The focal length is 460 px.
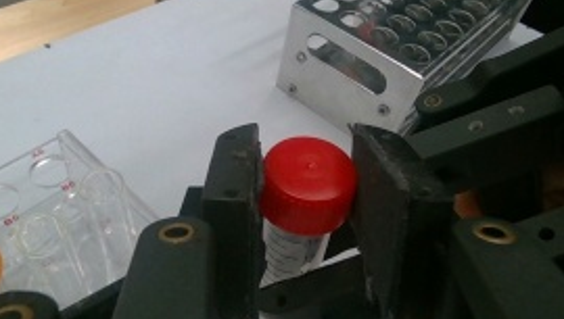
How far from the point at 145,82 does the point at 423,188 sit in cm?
29.7

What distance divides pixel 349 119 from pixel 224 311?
25.8cm

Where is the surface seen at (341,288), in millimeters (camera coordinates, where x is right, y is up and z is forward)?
(14, -31, 110)

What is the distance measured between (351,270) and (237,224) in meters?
0.05

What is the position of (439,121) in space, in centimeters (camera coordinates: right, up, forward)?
(4.7, 1.1, 13.8)

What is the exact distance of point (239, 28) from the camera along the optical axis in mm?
405

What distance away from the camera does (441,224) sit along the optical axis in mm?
78

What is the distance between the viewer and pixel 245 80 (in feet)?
1.18

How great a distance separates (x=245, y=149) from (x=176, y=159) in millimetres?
208

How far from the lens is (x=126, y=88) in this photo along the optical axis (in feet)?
1.09

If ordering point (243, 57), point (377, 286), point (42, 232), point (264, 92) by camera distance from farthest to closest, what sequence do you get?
point (243, 57)
point (264, 92)
point (42, 232)
point (377, 286)

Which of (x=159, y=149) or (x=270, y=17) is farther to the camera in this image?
(x=270, y=17)

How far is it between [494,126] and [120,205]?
0.14 meters

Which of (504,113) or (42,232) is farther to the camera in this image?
(42,232)

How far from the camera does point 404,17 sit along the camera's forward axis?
31.4 cm

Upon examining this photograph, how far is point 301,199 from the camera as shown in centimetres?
9.9

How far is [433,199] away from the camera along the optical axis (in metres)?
0.08

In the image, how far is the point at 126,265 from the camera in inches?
6.69

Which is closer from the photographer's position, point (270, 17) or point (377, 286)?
point (377, 286)

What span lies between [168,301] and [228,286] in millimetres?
25

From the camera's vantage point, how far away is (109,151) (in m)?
0.29

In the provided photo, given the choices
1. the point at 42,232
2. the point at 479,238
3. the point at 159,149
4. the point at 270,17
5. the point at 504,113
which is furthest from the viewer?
the point at 270,17

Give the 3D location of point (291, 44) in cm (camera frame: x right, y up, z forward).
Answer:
(0.6, 8.3, 32.7)
